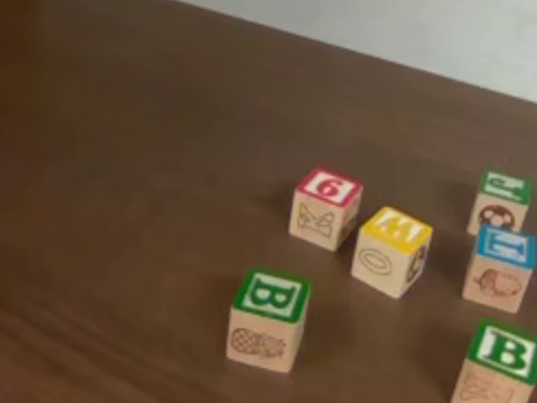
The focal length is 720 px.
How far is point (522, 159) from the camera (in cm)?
52.4
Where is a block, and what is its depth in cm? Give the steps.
Pixel: (498, 377)
Opposite edges: (466, 361), (533, 388)
Size in pixels = sqrt((533 - 466)^2 + (388 - 361)^2) = 72 px
Physical size: about 2.9 cm
Distance = focal length * physical size / size in pixels = 720 * 2.9 / 72 = 29.0 cm
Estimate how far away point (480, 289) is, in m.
0.374
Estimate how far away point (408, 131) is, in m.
0.540
